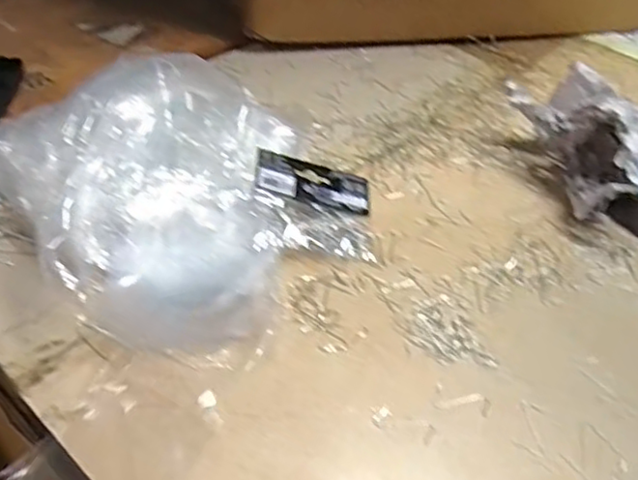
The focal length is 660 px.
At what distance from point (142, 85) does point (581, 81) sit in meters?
0.356

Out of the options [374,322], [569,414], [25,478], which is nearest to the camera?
[25,478]

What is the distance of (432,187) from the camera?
573 millimetres

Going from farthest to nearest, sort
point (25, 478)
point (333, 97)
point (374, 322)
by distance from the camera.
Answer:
point (333, 97), point (374, 322), point (25, 478)

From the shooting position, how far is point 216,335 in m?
0.441

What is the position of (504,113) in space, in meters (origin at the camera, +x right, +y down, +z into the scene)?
(0.187, -0.127, 0.665)

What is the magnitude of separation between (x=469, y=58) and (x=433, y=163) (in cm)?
21.5

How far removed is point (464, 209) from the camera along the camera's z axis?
1.811 ft

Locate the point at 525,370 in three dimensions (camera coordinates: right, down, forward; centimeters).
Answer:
(13.5, 8.5, 43.1)

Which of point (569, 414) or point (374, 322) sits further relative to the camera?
point (374, 322)

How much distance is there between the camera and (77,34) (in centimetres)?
73.9

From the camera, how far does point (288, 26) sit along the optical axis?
0.715m

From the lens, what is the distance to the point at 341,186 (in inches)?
21.45

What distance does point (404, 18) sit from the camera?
73.7 centimetres

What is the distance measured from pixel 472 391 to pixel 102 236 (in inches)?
10.65

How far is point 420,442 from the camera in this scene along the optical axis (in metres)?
0.390

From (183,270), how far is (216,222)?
0.049 meters

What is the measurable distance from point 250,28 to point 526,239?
37.3 centimetres

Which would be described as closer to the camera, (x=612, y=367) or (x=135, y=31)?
(x=612, y=367)

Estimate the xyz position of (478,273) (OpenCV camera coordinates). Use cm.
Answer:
(12.0, 2.5, 49.6)

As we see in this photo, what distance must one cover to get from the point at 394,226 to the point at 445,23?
33.2cm

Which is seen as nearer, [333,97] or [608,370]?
[608,370]

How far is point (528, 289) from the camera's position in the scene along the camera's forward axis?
0.486 m
